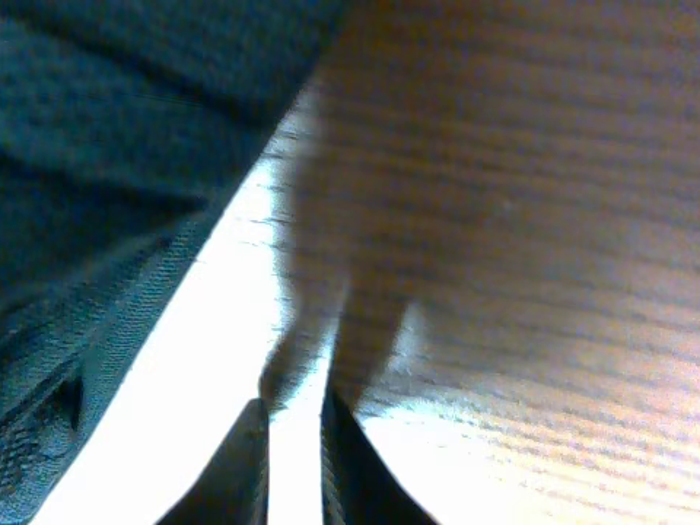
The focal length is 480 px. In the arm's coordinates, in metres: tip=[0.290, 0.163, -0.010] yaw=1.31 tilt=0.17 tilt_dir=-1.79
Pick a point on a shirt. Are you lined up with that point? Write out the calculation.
Shirt: pixel (3, 219)
Spot straight below the gripper: (293, 421)
Gap right in the image: about -0.052 m
Gap up in the image: about 0.043 m
Image right, in the arm's axes = (cos(yaw), sin(yaw)) = (cos(1.31), sin(1.31)) = (0.258, 0.966)
Image up, in the arm's axes = (-sin(yaw), cos(yaw)) = (-0.966, 0.258)
Move = gap right * image right + gap up * image up = -0.052 * (0.258, 0.966) + 0.043 * (-0.966, 0.258) = (-0.055, -0.039) m
New position = tip + move = (0.290, 0.163) + (-0.055, -0.039) = (0.235, 0.124) m
Length of the move = sqrt((-0.055)^2 + (-0.039)^2) = 0.067 m
Lined up (within 0.02 m)? 0.067 >= 0.02, so no
